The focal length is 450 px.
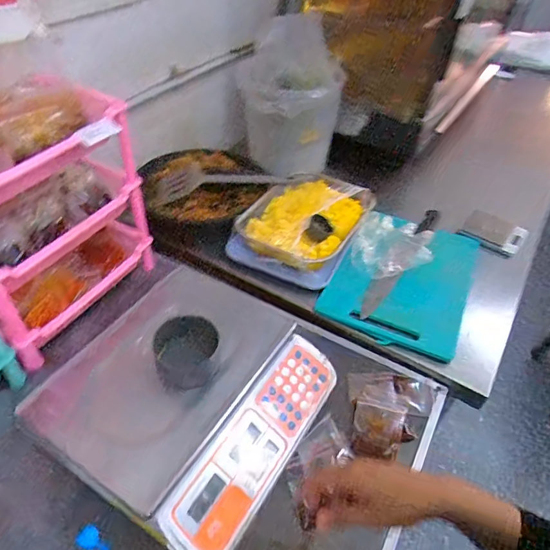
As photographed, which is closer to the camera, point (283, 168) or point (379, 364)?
point (379, 364)

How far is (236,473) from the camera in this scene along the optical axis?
570 millimetres

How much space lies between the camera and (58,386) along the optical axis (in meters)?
0.57

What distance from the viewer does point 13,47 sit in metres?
0.63

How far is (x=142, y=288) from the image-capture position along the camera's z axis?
84.9 cm

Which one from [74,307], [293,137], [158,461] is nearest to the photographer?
[158,461]

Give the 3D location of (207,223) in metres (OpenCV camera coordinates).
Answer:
(-0.133, -0.103, 0.883)

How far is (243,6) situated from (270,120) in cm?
30.8

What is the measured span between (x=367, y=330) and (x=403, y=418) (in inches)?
6.58

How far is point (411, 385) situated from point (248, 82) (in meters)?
0.78

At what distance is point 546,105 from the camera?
6.407 ft

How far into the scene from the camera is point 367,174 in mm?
1312

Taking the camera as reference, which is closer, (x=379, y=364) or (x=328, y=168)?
(x=379, y=364)

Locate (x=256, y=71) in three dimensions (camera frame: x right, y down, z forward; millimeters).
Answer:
(-44, -472, 1033)

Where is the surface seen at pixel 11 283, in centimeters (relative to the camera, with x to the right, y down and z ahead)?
(-36.8, 1.1, 62.3)

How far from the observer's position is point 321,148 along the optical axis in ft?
3.96

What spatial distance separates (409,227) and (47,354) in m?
0.74

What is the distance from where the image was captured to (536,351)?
0.82m

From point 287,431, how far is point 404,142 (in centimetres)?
94.1

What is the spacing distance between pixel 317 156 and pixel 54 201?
72.9 cm

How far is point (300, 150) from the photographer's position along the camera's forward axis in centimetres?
121.1

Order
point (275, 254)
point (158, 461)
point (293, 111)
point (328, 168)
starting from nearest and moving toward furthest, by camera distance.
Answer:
point (158, 461) < point (275, 254) < point (293, 111) < point (328, 168)
